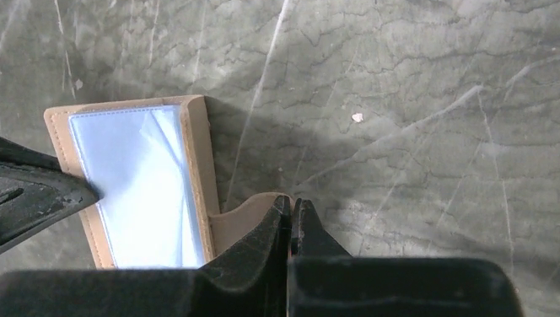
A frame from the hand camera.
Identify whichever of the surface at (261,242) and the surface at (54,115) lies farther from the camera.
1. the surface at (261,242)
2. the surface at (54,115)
2
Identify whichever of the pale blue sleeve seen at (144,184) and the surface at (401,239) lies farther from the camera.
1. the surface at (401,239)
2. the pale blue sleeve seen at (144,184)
2
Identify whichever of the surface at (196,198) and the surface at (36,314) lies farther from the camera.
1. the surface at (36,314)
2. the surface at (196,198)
2
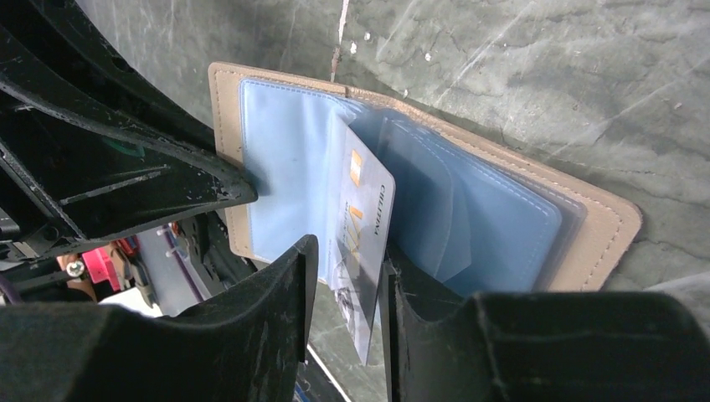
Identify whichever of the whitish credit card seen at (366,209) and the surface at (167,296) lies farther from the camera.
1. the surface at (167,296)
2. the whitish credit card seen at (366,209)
1
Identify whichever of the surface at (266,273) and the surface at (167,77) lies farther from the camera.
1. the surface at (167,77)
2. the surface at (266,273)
1
